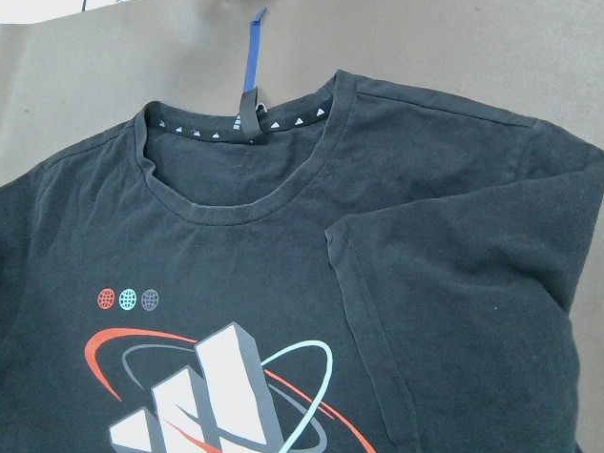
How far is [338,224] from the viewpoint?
31.7 cm

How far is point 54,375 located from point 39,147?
237mm

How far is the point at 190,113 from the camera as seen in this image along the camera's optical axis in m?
0.396

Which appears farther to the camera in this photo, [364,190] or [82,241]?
[82,241]

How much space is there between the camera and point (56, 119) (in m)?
0.464

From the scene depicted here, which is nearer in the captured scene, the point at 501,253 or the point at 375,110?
the point at 501,253

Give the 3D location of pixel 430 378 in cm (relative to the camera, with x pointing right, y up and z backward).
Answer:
(7.8, -9.1, -26.6)

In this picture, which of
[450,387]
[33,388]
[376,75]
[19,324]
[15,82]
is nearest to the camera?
[450,387]

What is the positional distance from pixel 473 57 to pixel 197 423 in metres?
0.338

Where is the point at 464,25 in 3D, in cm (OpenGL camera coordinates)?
(12.2, 15.1, -33.0)

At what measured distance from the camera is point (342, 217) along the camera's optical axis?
0.326 m

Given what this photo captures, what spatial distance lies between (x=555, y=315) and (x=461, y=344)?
0.179 ft

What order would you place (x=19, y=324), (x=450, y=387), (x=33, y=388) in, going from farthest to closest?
(x=19, y=324) → (x=33, y=388) → (x=450, y=387)

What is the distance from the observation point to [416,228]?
0.958 ft

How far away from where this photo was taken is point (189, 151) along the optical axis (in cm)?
38.6

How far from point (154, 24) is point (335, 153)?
0.832 feet

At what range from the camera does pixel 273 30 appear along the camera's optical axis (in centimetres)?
39.0

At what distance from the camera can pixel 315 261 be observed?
0.325 meters

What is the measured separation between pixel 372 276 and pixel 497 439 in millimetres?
115

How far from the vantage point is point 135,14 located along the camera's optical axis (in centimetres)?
45.8

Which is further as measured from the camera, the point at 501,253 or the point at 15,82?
the point at 15,82

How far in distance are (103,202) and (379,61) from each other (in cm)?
27.4

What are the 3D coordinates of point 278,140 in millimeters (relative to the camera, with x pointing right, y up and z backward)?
(-19, 70, -357)
